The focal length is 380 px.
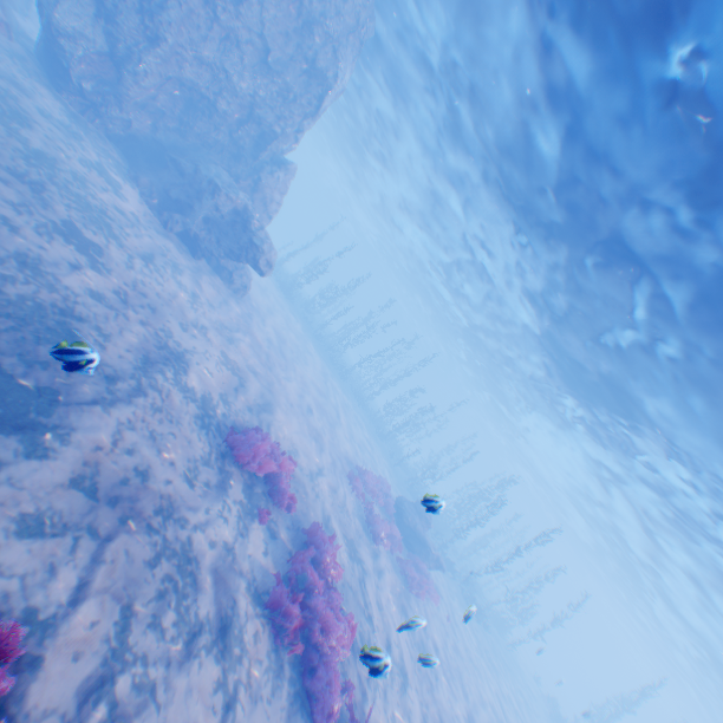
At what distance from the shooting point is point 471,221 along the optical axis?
21171mm

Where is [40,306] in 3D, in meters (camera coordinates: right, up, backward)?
(-5.70, 0.98, -6.79)

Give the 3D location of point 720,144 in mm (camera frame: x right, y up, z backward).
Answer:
(7414, 4481, -7695)

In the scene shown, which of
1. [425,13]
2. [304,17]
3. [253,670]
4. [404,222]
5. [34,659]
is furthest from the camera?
[404,222]

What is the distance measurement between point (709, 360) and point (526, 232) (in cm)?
840

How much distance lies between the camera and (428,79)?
1653 centimetres

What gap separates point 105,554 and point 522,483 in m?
73.9

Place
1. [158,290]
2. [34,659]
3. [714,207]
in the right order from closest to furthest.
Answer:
[34,659], [714,207], [158,290]

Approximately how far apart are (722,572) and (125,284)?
93.3 feet

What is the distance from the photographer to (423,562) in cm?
1871

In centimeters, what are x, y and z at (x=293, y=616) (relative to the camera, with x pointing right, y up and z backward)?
(-133, -500, -747)

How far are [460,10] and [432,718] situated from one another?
21854 mm

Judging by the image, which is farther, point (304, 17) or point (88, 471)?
point (304, 17)

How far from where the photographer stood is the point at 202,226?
51.4 feet

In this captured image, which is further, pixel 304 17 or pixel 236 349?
pixel 304 17

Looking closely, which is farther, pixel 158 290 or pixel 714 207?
pixel 158 290

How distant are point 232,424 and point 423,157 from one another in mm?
19384

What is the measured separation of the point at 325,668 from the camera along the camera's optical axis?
7422mm

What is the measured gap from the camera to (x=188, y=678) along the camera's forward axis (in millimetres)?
5111

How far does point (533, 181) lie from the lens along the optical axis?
46.0 ft

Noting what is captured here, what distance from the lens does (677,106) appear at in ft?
26.3

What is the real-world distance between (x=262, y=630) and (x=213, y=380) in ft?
21.0

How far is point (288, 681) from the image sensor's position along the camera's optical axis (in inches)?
265
